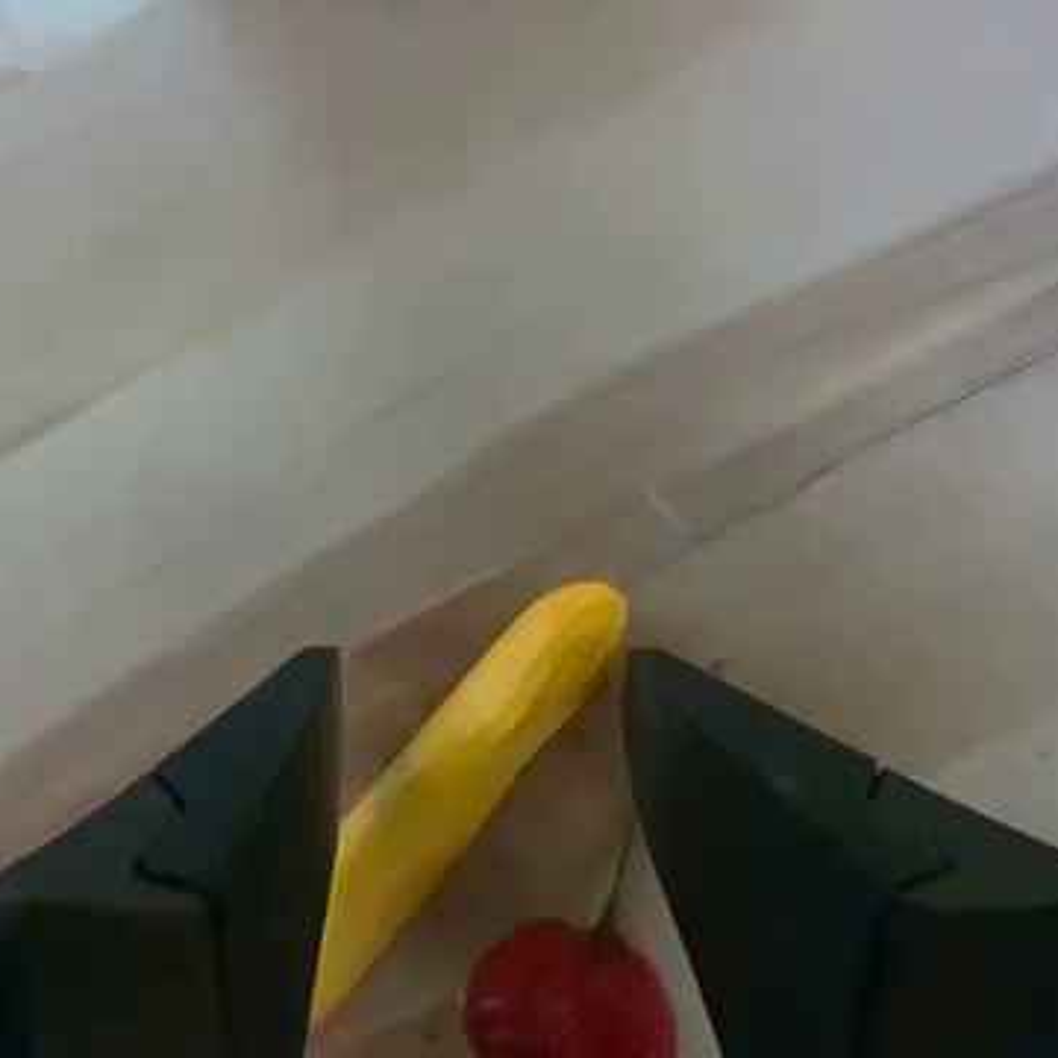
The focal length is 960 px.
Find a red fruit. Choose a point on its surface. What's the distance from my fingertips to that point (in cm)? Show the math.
Where the fingertips would meet: at (509, 686), depth ≈ 10.9 cm
Red fruit: at (568, 1000), depth ≈ 10.2 cm
Forward = object depth − fingertip depth = 10.2 − 10.9 = -0.7 cm
Right of the fingertips ≈ 0.6 cm
Down from the fingertips ≈ 3.3 cm
Straight-line distance = √(forward² + right² + down²) = √((-0.7)² + 0.6² + 3.3²) = 3.4 cm
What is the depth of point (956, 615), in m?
0.112
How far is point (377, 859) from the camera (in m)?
0.110
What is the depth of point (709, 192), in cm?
11.6
